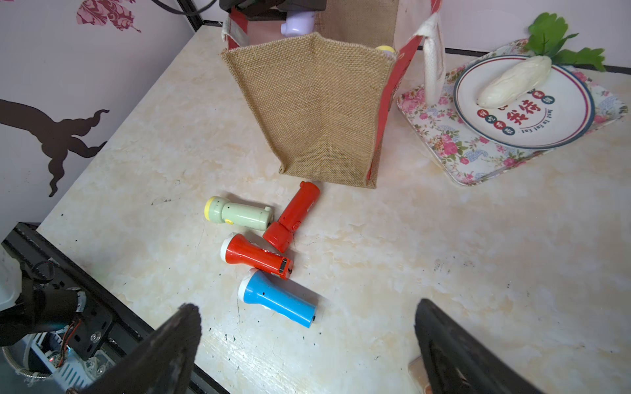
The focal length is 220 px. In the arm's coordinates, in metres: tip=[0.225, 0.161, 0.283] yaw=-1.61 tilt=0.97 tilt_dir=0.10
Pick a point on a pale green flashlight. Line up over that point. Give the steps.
Pale green flashlight: pixel (222, 211)
Going straight down, the gripper lands at: (343, 316)
Offset right in the image ≈ -0.203 m
Offset up in the image ≈ 0.152 m
Image right, in the arm's axes = (cos(yaw), sin(yaw)) = (cos(-1.61), sin(-1.61)) = (-0.039, -0.999)
Image up, in the arm's axes = (-sin(yaw), cos(yaw)) = (0.999, -0.039)
Move = offset right * image right + offset up * image up = -0.203 * (-0.039, -0.999) + 0.152 * (0.999, -0.039) = (0.160, 0.197) m
Target = tip + move = (0.225, 0.161) + (0.160, 0.197) = (0.385, 0.358) m
Length of the move = sqrt(0.160^2 + 0.197^2) = 0.254 m
Already lined up (within 0.02 m)? 0.254 >= 0.02, so no
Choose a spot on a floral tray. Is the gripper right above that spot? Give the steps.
Floral tray: pixel (474, 159)
Going straight down, the gripper lands at: (343, 316)
Offset right in the image ≈ 0.240 m
Offset up in the image ≈ 0.227 m
Image right, in the arm's axes = (cos(yaw), sin(yaw)) = (cos(-1.61), sin(-1.61)) = (-0.039, -0.999)
Image up, in the arm's axes = (-sin(yaw), cos(yaw)) = (0.999, -0.039)
Move = offset right * image right + offset up * image up = 0.240 * (-0.039, -0.999) + 0.227 * (0.999, -0.039) = (0.217, -0.249) m
Target = tip + move = (0.225, 0.161) + (0.217, -0.249) = (0.442, -0.088) m
Length of the move = sqrt(0.217^2 + (-0.249)^2) = 0.330 m
Lined up (within 0.02 m)? 0.330 >= 0.02, so no
